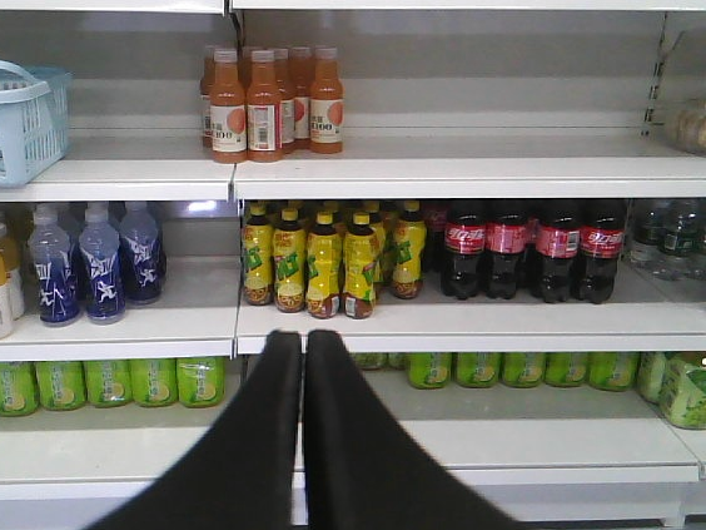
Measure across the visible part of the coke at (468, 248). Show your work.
True span ≈ 7.0 cm
Edges: (446, 247), (482, 250)
Span in the image = √((482 - 446)² + (250 - 247)²) = 36 px
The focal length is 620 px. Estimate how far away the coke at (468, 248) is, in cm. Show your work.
Distance from the camera = focal length · true span / span in the image = 620 · 7.0 / 36 = 120.6 cm
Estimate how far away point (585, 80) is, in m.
1.33
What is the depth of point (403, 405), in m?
1.34
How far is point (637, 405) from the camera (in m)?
1.35
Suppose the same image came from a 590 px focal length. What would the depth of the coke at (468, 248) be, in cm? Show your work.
Distance from the camera = focal length · true span / span in the image = 590 · 7.0 / 36 = 114.7 cm
